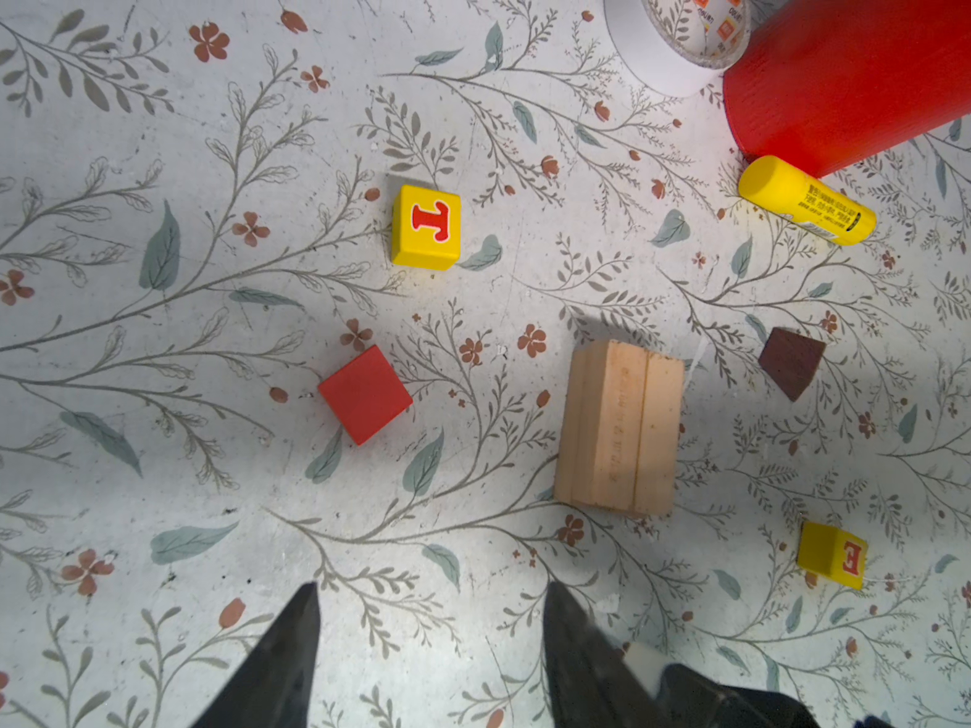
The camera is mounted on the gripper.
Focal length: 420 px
1. Scanning the photo from left to right, which object comes up first: the red cube at (365,394) or the tape roll?
The red cube
2. A rope from the camera is just long enough to reach the red cube at (365,394). Would it reach the yellow printed tube too?
No
3. If a sonar at the camera pinged, whose echo would come back last, the red cube at (365,394) or the yellow printed tube?
The yellow printed tube
4. Moving the tape roll only sideways to close the gap with the red cube at (365,394), does it go right or left?
Left
5. Which way, left or right, should a helper shove the yellow printed tube, as seen by the camera, so the gap between it and the gripper grows?
Right
